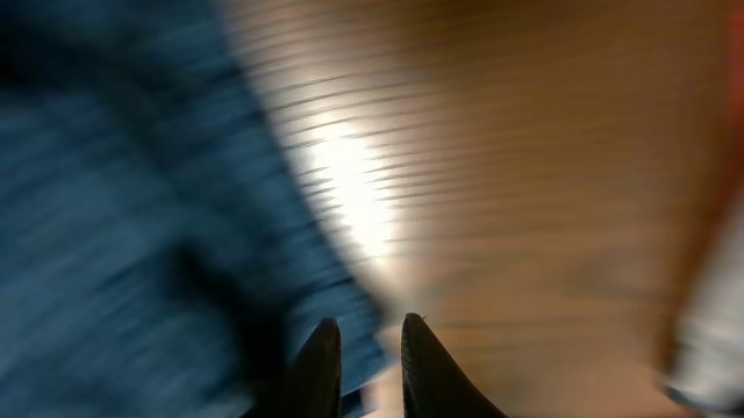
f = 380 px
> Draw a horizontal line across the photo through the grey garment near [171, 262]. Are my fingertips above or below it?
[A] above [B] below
[B]
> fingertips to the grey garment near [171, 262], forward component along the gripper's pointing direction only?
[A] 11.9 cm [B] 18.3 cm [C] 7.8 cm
[C]
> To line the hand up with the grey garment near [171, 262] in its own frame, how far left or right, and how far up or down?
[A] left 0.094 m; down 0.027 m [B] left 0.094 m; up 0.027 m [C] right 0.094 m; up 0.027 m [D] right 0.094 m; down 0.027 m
[A]
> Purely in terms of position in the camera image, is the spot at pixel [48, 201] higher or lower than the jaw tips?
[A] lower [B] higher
[B]
